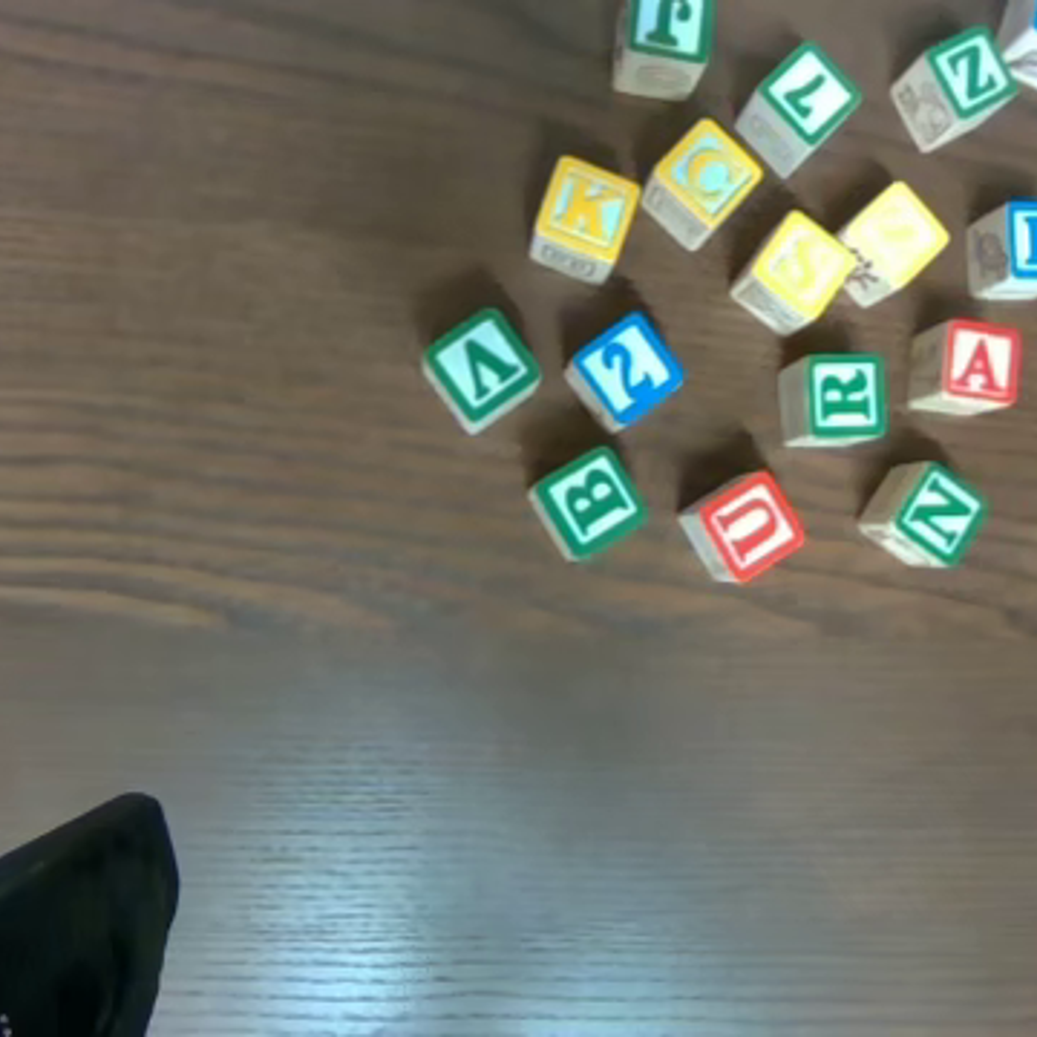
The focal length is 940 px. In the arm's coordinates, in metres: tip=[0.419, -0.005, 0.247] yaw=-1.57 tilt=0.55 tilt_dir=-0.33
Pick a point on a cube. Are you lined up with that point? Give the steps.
Cube: pixel (623, 370)
Spot straight below the gripper: (486, 653)
Offset right in the picture ≈ 0.043 m
Offset up in the picture ≈ 0.099 m
Picture right, in the arm's axes = (cos(yaw), sin(yaw)) = (cos(-1.57), sin(-1.57)) = (0.001, -1.000)
Picture up, in the arm's axes = (-sin(yaw), cos(yaw)) = (1.000, 0.001)
Move = offset right · picture right + offset up · picture up = 0.043 · (0.001, -1.000) + 0.099 · (1.000, 0.001) = (0.099, -0.043) m
Goal = tip + move = (0.419, -0.005) + (0.099, -0.043) = (0.518, -0.048) m
Distance to move = √(0.099² + (-0.043)²) = 0.108 m
Lined up (within 0.02 m)? 0.108 ≥ 0.02, so no
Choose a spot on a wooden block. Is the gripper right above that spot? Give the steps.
Wooden block: pixel (954, 87)
Spot straight below the gripper: (486, 653)
Offset right in the picture ≈ 0.167 m
Offset up in the picture ≈ 0.213 m
Picture right, in the arm's axes = (cos(yaw), sin(yaw)) = (cos(-1.57), sin(-1.57)) = (0.001, -1.000)
Picture up, in the arm's axes = (-sin(yaw), cos(yaw)) = (1.000, 0.001)
Move = offset right · picture right + offset up · picture up = 0.167 · (0.001, -1.000) + 0.213 · (1.000, 0.001) = (0.213, -0.167) m
Goal = tip + move = (0.419, -0.005) + (0.213, -0.167) = (0.632, -0.172) m
Distance to move = √(0.213² + (-0.167)²) = 0.271 m
Lined up (within 0.02 m)? 0.271 ≥ 0.02, so no
